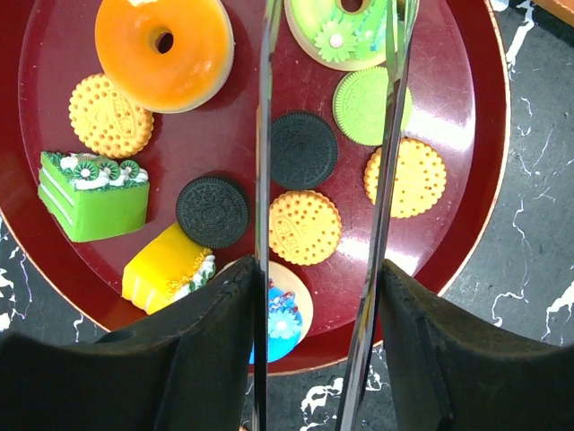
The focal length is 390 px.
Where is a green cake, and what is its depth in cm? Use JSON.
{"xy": [93, 189], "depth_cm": 20.5}
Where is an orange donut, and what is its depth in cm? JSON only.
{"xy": [164, 40], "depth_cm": 20.7}
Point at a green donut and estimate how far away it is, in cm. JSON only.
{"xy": [339, 35], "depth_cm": 20.0}
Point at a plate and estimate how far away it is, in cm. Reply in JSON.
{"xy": [27, 66], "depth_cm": 22.8}
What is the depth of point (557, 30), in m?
0.215
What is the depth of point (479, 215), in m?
0.225
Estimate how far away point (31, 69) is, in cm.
22.9
